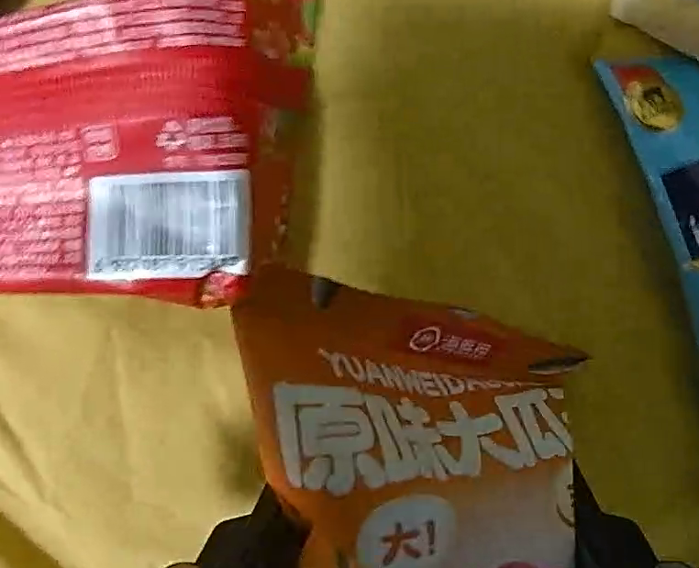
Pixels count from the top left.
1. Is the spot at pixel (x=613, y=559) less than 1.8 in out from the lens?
no
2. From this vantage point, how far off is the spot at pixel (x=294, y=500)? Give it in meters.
0.079 m
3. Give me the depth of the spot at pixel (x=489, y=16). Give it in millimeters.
117 mm
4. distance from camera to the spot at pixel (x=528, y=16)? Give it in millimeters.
117 mm
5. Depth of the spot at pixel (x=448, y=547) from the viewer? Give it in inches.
3.2 in
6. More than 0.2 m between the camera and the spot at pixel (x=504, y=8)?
no
